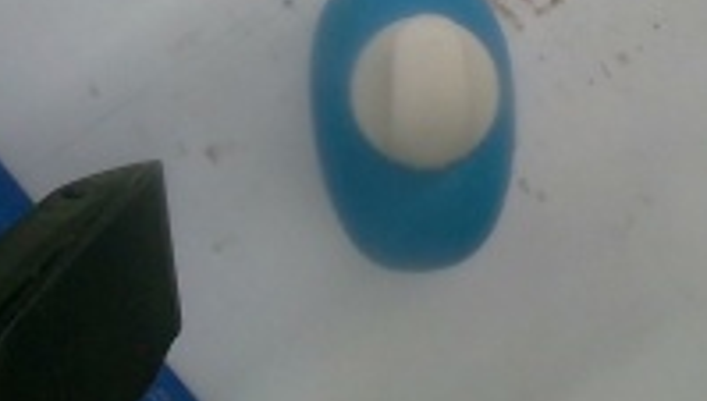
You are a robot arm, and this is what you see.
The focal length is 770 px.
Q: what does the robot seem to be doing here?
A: It looks like the gripper is near an object on a pale surface, maybe to grasp it, but one frame doesn't confirm the task.
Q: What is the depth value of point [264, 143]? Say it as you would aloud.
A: three hundred fifty-six millimetres
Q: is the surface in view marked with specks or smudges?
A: Yes, there are small dark specks and smudges on it.
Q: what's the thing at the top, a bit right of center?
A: a blue oval object with a round white knob or cap
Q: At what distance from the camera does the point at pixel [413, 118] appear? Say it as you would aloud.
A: one hundred sixty-one millimetres
